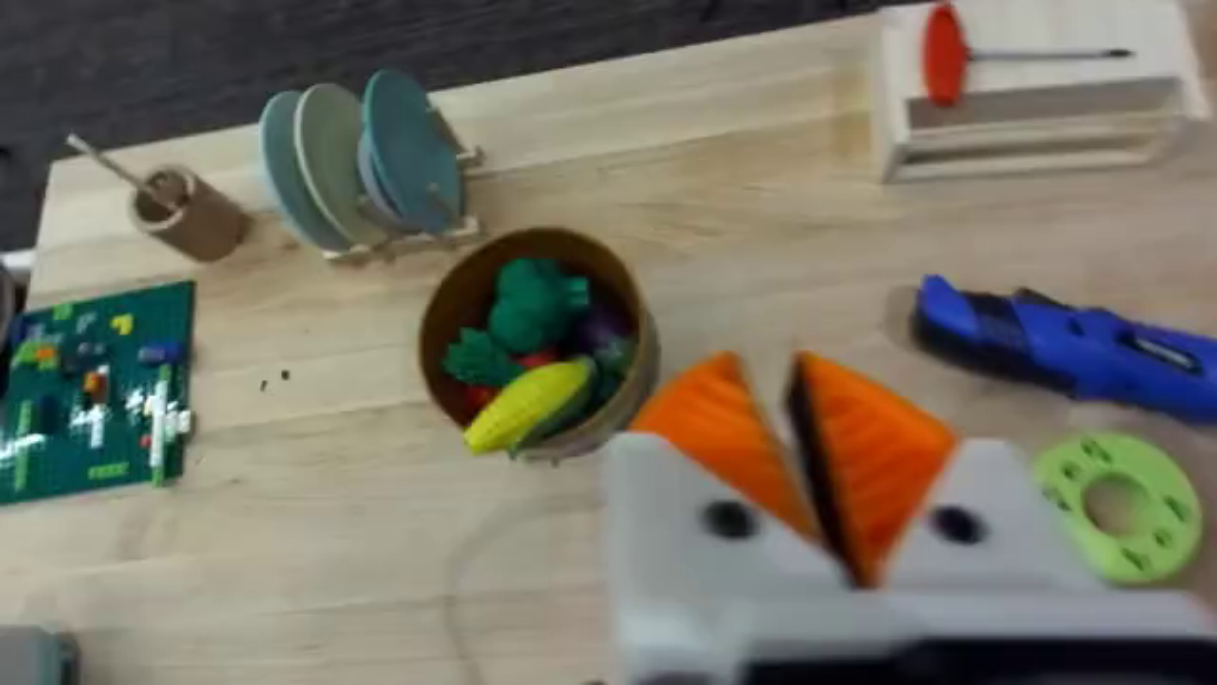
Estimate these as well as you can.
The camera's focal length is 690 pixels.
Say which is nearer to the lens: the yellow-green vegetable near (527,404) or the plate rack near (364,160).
the yellow-green vegetable
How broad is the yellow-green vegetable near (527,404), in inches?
approximately 1.2 inches
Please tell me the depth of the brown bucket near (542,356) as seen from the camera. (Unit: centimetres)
approximately 43.4 centimetres
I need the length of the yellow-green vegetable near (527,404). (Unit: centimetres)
approximately 8.7 centimetres
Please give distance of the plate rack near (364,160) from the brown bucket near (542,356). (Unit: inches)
approximately 7.4 inches
